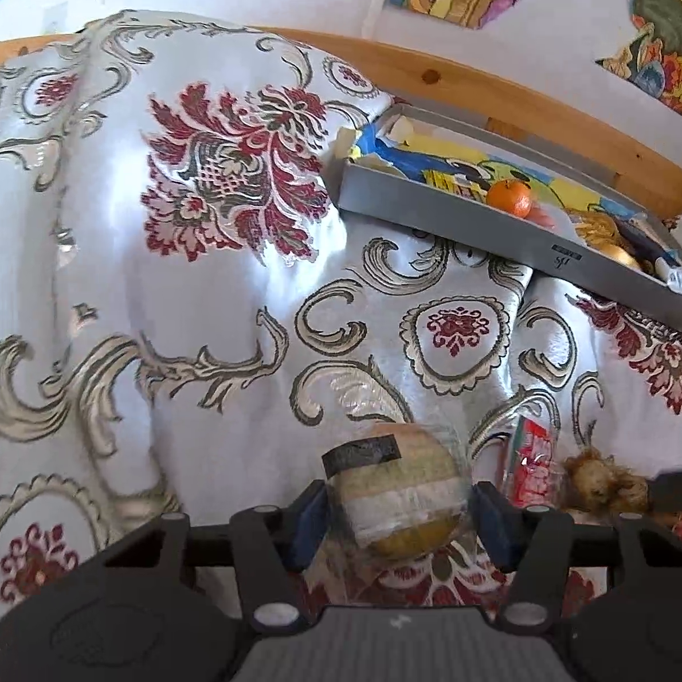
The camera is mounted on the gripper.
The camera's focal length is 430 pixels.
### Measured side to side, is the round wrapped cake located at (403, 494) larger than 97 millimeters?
no

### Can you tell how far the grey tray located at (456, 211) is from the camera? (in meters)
0.270 meters

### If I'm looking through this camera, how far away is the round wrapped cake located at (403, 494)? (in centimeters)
13.2 centimeters

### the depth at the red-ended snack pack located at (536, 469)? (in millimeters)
214 millimeters

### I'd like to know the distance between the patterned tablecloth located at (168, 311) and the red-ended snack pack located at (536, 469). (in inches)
8.1 inches

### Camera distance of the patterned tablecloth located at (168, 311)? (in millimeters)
184 millimeters

